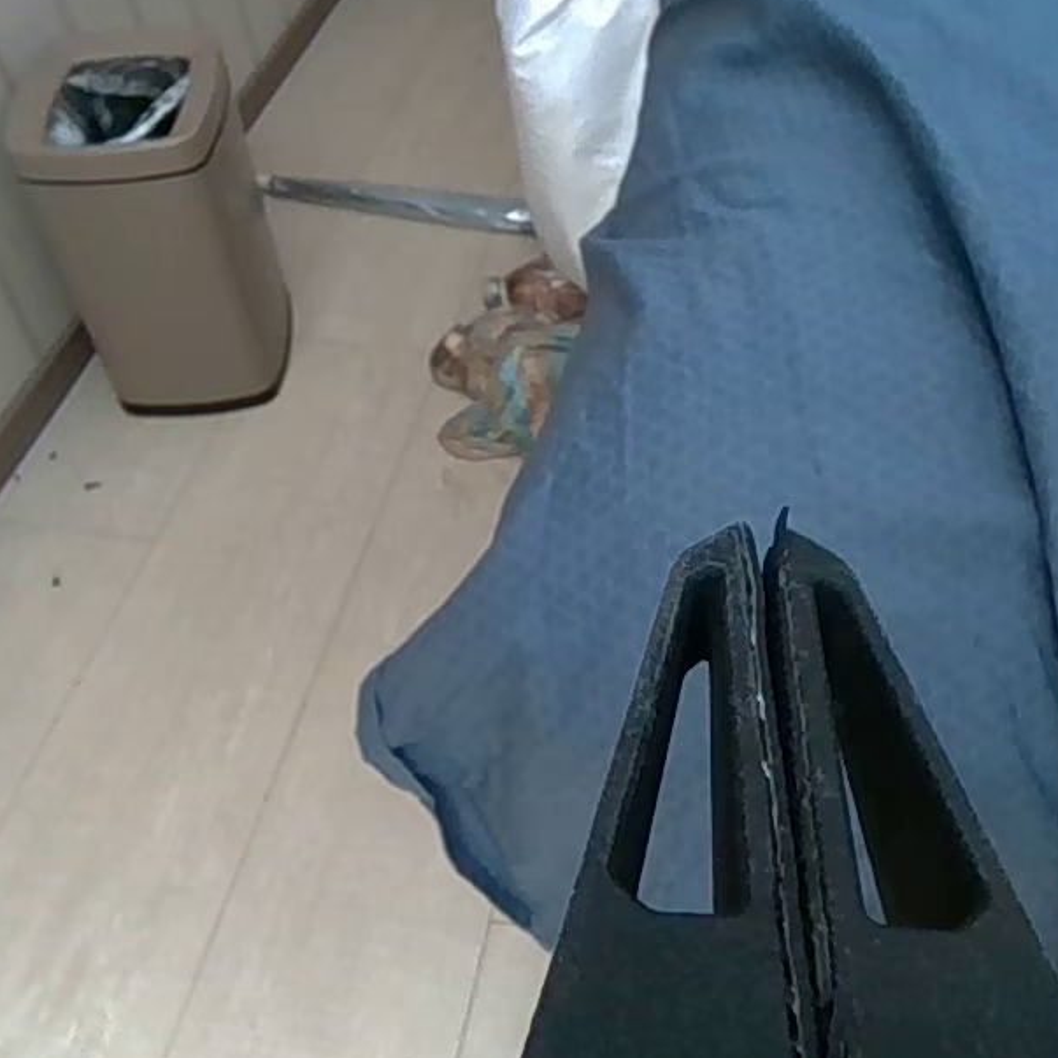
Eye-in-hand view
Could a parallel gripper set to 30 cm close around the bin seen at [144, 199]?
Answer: yes
